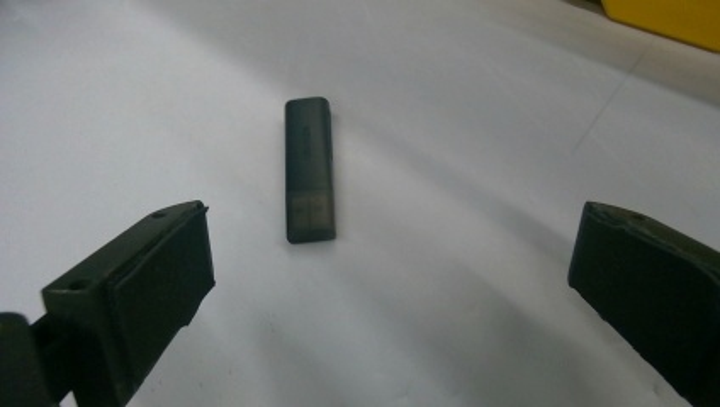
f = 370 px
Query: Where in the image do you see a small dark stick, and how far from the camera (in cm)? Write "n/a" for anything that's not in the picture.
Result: (309, 167), 13.0 cm
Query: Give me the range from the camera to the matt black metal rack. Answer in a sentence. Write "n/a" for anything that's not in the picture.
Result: n/a
